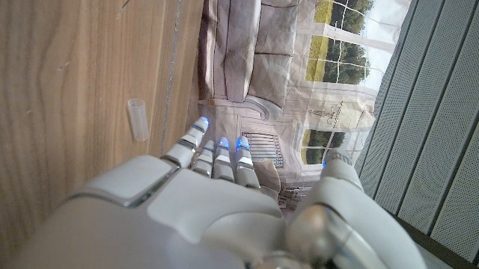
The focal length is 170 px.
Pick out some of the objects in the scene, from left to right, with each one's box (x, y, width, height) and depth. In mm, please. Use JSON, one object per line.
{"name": "clear plastic tube", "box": [128, 99, 21, 42], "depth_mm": 249}
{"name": "gray perforated panel", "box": [361, 0, 81, 197], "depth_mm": 1306}
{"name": "gray perforated panel", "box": [375, 0, 100, 214], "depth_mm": 1220}

